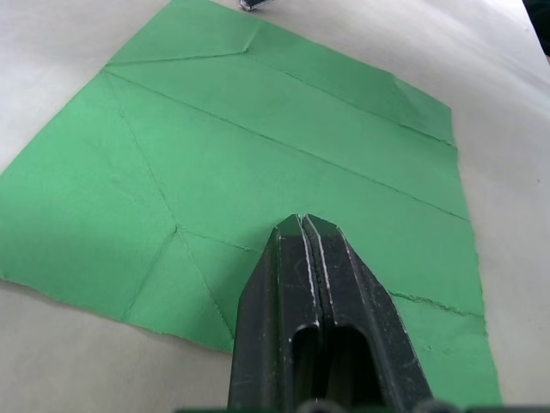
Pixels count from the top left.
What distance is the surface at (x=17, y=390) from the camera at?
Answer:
68 millimetres
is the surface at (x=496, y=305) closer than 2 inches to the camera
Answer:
no
